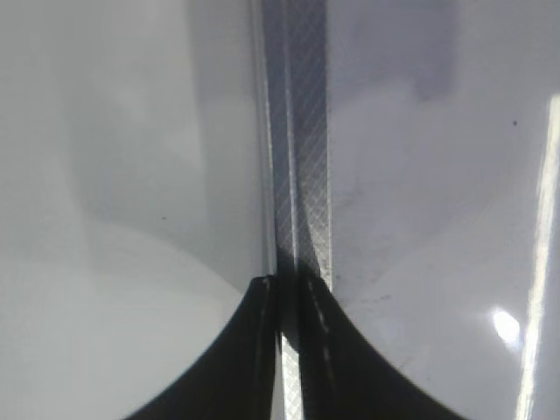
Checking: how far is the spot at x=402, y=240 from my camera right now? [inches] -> 4.7 in
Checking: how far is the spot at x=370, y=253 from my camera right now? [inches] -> 4.7 in
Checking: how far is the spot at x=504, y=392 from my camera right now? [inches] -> 5.7 in
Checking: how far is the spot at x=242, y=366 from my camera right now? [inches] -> 3.0 in
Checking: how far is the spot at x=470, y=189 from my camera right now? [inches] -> 4.7 in
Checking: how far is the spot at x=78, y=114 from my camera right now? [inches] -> 3.9 in
